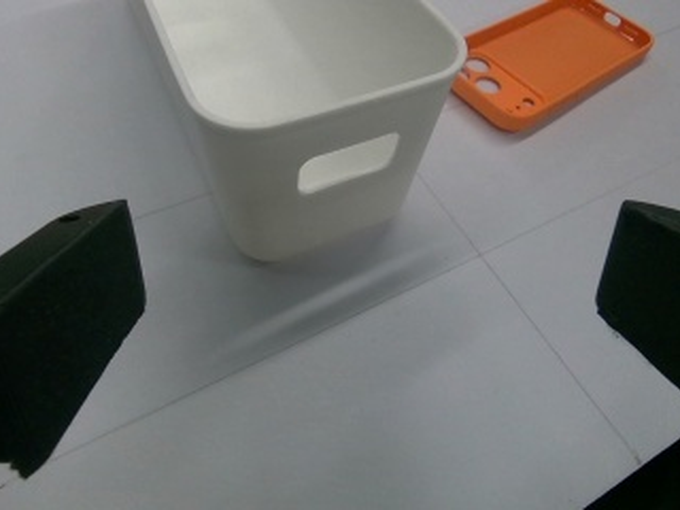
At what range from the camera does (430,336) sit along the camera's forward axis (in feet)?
0.67

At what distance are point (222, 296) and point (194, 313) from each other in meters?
0.01

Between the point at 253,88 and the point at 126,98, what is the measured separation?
0.242ft

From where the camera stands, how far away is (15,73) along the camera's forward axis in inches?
10.69

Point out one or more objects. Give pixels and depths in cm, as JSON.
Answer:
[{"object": "bin", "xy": [315, 209], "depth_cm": 18.7}, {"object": "case", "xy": [555, 58], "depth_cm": 30.7}]

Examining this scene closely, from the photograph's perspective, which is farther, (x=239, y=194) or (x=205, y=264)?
(x=205, y=264)

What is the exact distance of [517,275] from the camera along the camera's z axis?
0.22 meters

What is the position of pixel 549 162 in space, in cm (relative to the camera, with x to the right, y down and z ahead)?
(11.9, -5.3, 26.2)

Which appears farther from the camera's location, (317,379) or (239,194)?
(317,379)

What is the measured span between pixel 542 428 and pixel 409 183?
0.383 feet

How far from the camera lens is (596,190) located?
25.4 centimetres

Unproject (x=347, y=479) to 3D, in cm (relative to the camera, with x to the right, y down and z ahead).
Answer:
(0.3, 8.4, 17.3)

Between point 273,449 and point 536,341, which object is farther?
point 536,341

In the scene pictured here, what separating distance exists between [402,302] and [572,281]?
3.37 inches

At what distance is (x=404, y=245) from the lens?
228 millimetres

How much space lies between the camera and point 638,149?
27.1cm

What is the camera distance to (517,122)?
26.6 cm

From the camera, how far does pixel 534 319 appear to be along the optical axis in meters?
0.21
